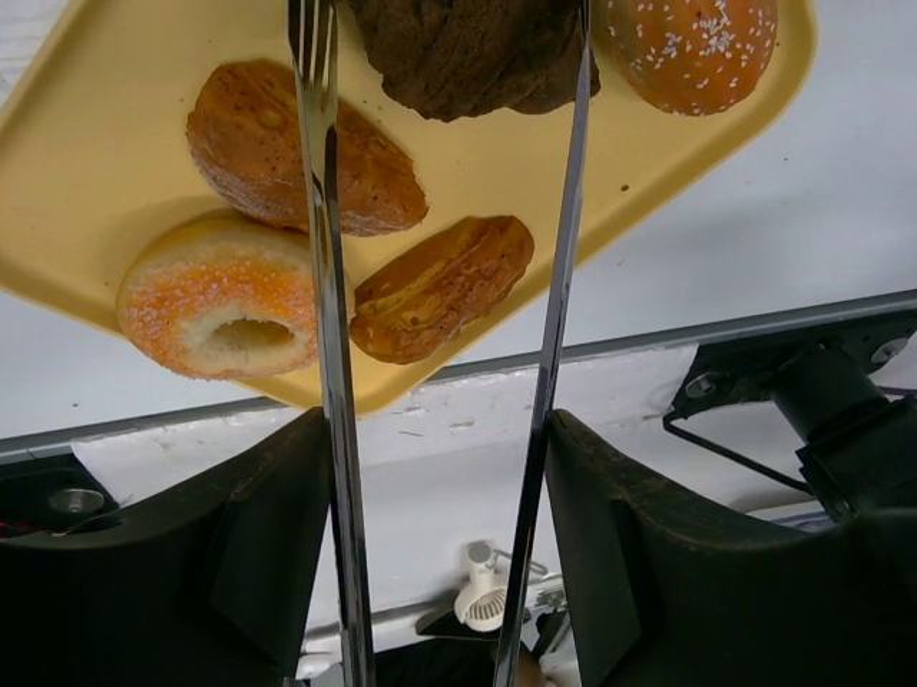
### If a line-scan sensor read this frame column by column starting from the left edge, which would it capture first, the sugared donut near [215, 294] or the dark bread near [459, 50]?
the sugared donut

### If the seeded bun near [688, 43] slid into the golden roll near [437, 286], which way would the golden roll near [437, 286] get knocked from the camera's view, right or left?
left

### Suppose the seeded bun near [688, 43] is rotated so it points at the sugared donut near [215, 294]. Does it then point left or right in the camera's view?
left

### If a printer prints this photo starting from its bottom edge, which of the sugared donut near [215, 294] or the seeded bun near [688, 43] gets printed first?
the sugared donut

### If an ultrasonic sensor beside the lens pinged both, which echo would return first: the golden roll near [437, 286] or the dark bread near [459, 50]?
the dark bread

